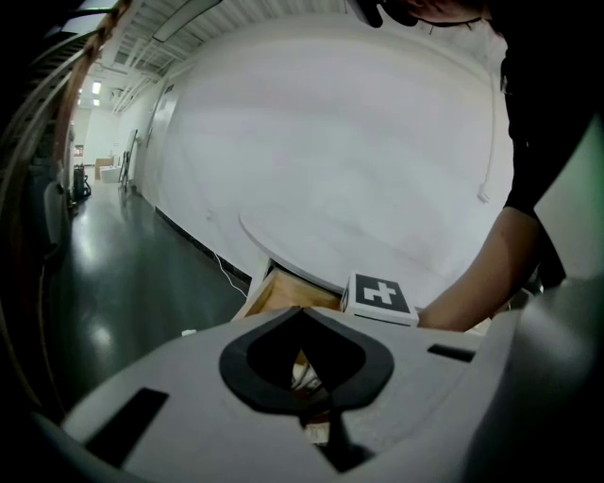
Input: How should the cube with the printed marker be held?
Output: Grip it gently by its sides, keeping the printed pattern uncovered.
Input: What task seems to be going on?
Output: Possibly reaching into an open drawer with a gripper
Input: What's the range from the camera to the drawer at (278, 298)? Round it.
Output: Close to 0.40 m.
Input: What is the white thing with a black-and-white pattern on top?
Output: A box or cube with a printed marker
